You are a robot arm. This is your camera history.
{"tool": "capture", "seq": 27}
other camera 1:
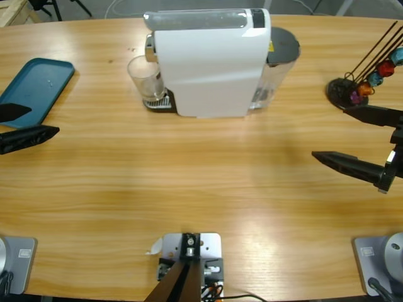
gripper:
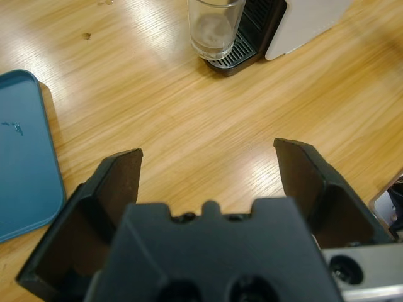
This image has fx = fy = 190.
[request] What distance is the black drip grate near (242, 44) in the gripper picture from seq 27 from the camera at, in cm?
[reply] ~29.2 centimetres.
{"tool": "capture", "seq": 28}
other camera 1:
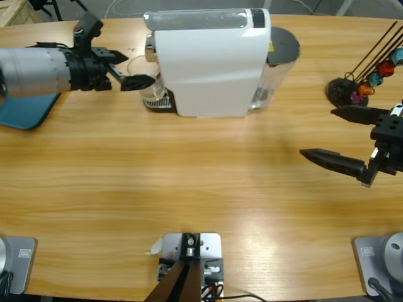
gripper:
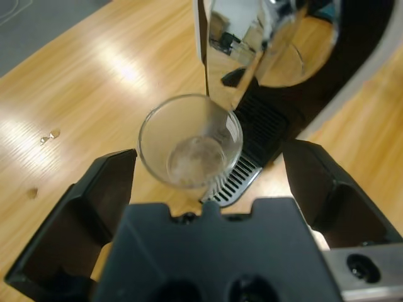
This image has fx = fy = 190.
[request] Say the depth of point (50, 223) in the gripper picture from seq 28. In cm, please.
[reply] ~6.1 centimetres.
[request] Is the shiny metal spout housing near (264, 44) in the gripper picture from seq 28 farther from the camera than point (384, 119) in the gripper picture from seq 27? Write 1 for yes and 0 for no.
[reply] 0
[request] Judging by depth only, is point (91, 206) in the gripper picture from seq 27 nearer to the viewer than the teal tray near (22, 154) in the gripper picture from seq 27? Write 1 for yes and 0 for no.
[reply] 1
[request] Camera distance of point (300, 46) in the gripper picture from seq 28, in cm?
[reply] ~7.4 centimetres.
